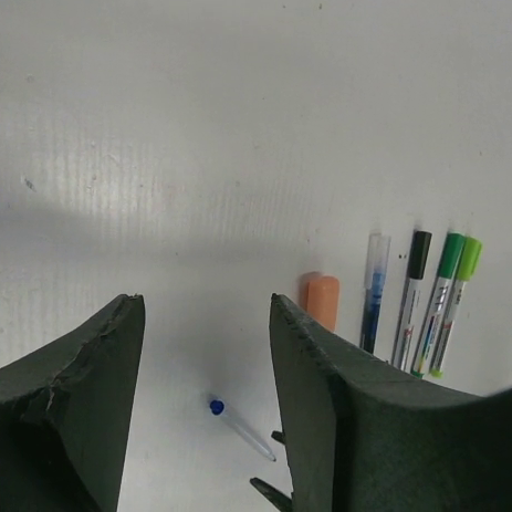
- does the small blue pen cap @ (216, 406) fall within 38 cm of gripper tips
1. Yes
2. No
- 1
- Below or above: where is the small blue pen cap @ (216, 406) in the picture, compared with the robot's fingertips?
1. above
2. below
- 2
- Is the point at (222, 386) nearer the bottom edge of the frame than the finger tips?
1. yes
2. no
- 1
